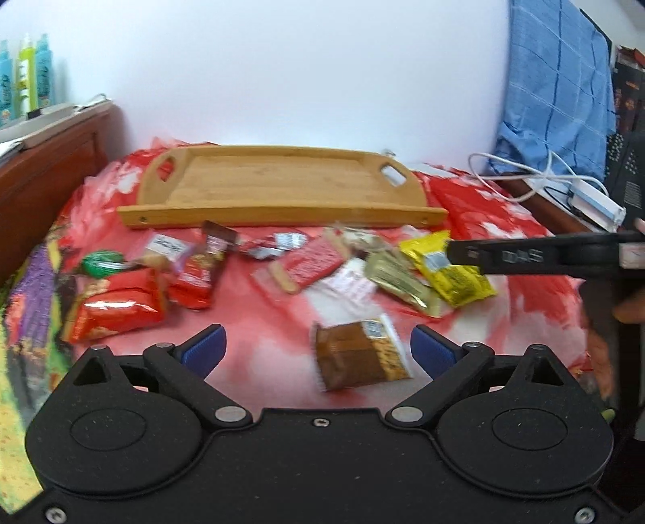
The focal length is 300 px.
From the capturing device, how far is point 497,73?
0.59 meters

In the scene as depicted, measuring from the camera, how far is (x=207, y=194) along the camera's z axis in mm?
357

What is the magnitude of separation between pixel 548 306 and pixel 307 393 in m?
0.28

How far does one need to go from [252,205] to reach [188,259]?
0.314 ft

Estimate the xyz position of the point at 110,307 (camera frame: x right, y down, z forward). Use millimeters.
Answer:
(-145, 37, 170)

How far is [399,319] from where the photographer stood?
0.758 ft

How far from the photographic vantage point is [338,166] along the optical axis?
502 millimetres

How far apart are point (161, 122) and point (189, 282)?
21.06 inches

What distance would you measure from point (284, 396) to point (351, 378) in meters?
0.04

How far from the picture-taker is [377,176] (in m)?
0.47

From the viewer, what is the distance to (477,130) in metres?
0.69

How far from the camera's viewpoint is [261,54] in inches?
20.59

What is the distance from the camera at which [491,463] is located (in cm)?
4.0

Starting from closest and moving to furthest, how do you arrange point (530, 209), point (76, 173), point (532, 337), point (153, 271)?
point (153, 271), point (532, 337), point (76, 173), point (530, 209)

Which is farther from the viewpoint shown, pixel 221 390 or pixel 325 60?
pixel 325 60

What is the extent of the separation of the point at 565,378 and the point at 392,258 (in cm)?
20.4

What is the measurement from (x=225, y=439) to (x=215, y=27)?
68.5 centimetres

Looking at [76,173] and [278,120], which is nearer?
[76,173]

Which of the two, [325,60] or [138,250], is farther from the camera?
[325,60]

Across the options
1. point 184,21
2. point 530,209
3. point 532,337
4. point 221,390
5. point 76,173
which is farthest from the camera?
point 530,209

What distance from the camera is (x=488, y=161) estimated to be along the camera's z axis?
27.38 inches

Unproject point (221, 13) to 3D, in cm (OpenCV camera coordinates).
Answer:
(-20.5, -49.8, 44.9)

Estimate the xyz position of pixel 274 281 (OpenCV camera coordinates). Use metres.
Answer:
(-0.038, 0.023, 0.247)
